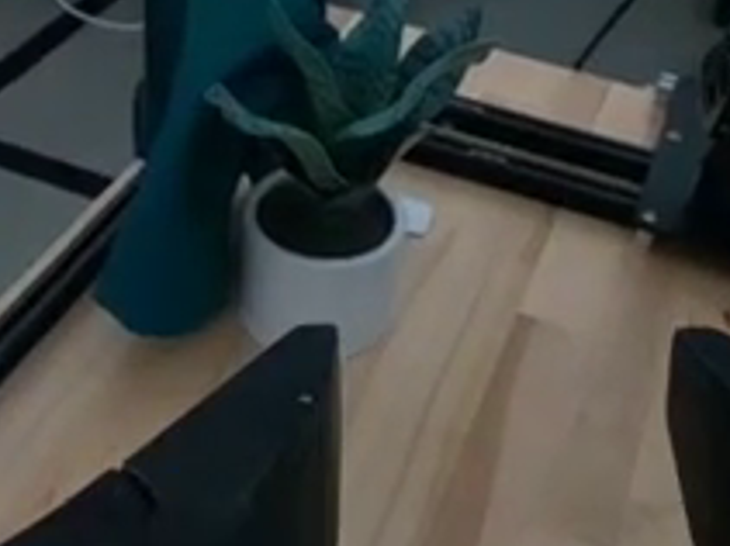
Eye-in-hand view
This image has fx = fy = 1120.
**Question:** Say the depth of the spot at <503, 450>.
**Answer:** 64cm.

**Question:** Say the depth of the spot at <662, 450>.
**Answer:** 65cm.

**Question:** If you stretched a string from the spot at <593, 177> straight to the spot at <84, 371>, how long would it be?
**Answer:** 39cm.

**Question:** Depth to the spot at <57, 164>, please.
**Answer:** 238cm.

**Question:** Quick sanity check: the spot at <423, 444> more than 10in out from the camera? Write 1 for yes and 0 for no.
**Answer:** 1

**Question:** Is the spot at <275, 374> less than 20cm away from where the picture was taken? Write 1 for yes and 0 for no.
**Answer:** 1

